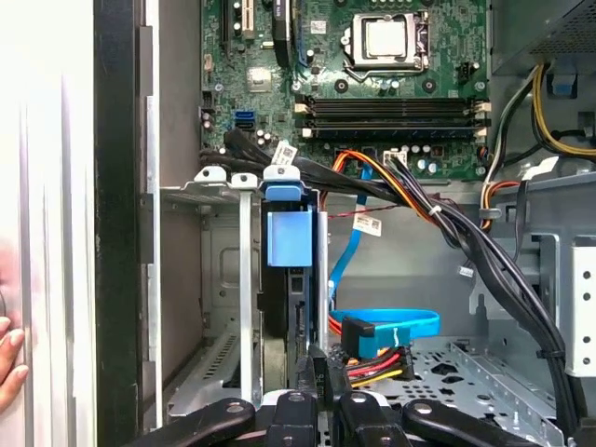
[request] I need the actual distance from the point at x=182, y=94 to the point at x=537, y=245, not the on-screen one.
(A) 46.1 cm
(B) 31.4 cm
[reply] (B)
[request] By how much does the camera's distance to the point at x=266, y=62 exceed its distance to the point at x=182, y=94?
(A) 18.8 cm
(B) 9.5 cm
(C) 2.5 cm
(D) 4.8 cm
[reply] (D)
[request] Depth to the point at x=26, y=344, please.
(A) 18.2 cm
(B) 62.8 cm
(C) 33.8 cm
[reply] (C)
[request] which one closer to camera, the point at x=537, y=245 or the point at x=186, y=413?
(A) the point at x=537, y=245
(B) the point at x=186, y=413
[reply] (B)
